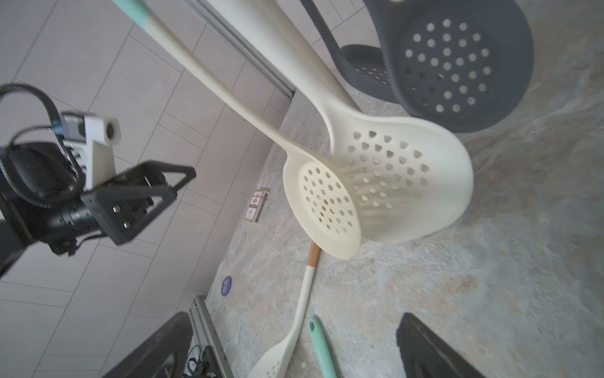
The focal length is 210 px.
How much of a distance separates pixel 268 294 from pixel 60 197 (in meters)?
0.360

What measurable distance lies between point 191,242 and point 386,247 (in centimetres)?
61.0

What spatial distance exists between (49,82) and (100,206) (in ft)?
1.554

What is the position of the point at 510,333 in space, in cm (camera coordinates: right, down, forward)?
(18.7, 10.6, 18.1)

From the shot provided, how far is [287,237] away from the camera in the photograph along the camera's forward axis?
46.5cm

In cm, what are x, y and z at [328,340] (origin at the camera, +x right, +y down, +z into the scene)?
(5.2, 18.7, 30.4)

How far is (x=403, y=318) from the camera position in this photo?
9.1 centimetres

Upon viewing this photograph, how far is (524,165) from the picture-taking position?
0.699 feet

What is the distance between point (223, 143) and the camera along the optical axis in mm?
696

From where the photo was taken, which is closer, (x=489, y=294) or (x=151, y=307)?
(x=489, y=294)

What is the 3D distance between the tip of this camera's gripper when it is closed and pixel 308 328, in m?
0.282

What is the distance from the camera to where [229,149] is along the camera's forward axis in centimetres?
70.7

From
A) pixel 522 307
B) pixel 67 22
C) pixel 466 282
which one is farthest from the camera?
pixel 67 22

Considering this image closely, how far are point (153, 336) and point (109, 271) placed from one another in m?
0.699

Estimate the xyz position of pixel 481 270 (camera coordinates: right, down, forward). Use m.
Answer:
(0.187, 0.065, 0.209)

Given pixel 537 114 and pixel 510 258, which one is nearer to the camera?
pixel 510 258

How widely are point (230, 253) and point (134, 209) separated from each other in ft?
1.295

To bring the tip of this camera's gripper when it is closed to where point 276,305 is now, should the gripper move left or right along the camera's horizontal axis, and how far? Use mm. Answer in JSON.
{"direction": "left", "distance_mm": 31}

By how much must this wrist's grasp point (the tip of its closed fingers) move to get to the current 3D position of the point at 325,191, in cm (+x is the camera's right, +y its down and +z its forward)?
(3.0, -5.8, 10.3)

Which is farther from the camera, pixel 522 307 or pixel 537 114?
pixel 537 114

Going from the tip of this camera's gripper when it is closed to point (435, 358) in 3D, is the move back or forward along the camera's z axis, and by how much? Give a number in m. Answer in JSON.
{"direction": "back", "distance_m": 0.026}

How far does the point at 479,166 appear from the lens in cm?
24.1

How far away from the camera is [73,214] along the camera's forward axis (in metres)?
0.291

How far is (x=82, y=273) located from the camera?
55.6cm

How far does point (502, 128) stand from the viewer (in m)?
0.238

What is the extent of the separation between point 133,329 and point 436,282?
2.615 feet

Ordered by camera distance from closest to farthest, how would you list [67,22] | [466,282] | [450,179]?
1. [450,179]
2. [466,282]
3. [67,22]
